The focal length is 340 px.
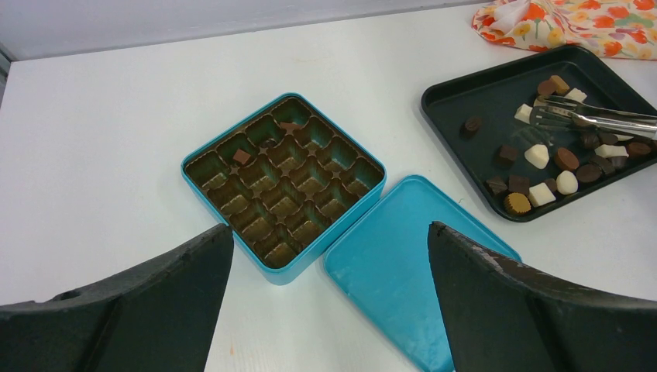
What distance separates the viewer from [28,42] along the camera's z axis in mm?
532

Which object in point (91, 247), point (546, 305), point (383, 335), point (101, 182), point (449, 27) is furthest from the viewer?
point (449, 27)

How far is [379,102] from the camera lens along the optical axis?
20.48 inches

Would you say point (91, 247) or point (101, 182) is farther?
point (101, 182)

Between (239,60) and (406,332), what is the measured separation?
47.5cm

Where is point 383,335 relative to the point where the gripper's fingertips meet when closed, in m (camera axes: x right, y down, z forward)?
(0.056, 0.143, 0.213)

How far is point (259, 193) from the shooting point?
395 mm

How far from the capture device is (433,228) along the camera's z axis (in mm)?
141

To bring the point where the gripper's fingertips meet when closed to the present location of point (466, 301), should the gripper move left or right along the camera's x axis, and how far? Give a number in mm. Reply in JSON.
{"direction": "right", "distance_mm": 44}

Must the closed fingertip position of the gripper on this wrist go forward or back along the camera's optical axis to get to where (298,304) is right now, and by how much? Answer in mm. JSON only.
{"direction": "forward", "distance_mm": 225}

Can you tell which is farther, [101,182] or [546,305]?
[101,182]

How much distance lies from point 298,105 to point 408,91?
0.630ft

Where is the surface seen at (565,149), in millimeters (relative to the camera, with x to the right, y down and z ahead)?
(333, -54, 477)

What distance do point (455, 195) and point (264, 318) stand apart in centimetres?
28.6

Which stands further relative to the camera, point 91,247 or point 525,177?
point 525,177

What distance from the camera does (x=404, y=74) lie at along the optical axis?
0.553 metres

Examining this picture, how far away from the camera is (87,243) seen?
1.296 feet

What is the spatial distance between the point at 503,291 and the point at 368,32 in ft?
1.974

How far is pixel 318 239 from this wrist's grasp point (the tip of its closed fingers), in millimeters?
210

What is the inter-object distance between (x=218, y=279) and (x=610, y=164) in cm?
54.6

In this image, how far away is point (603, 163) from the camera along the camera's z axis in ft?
1.511

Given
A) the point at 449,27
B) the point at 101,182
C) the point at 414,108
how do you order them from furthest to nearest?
the point at 449,27, the point at 414,108, the point at 101,182

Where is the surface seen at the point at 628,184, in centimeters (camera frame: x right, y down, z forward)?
(42.2, -0.4, 47.3)

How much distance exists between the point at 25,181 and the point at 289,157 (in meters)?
0.343

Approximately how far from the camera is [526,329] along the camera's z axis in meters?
0.073

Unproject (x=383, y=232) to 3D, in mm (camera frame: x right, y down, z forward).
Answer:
(61, 56, 417)

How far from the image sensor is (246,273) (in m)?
0.387
